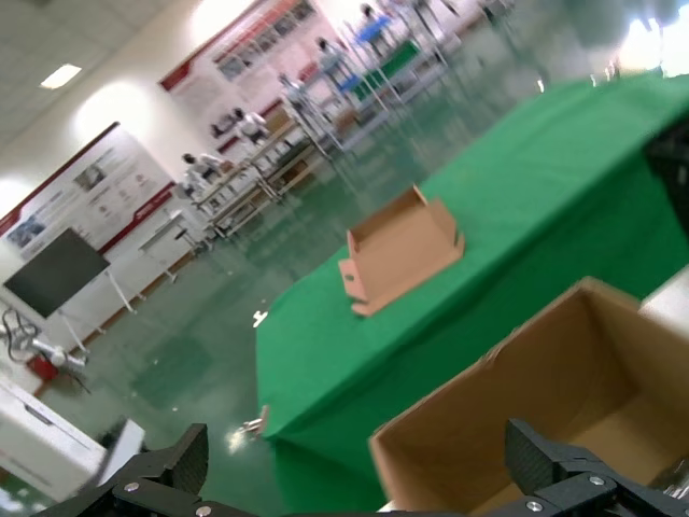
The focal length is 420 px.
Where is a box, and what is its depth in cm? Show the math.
Location: (407, 241)
Endpoints: (343, 282), (449, 214)
Apparent span = √((449 − 343)² + (282 − 214)²) = 126 px
True span ≈ 29.5 cm
Depth = focal length × true span ÷ apparent span = 420 × 29.5 ÷ 126 = 98.3 cm
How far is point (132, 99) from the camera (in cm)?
759.6
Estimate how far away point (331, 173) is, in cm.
657.9
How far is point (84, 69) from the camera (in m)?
7.211
